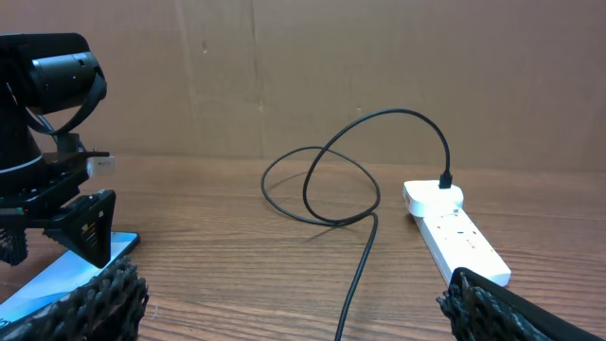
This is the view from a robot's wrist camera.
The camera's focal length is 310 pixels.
<question>Exercise: find the lateral displacement from the fingertips to the phone at 68,274. In mm, please. No need to be exact. Leave out the unit. Count left as positive.</question>
<answer>264</answer>
<question>Is the gripper going to be short of the phone at 68,274 even after moving 81 mm in the direction it points? (yes/no)</question>
<answer>Yes</answer>
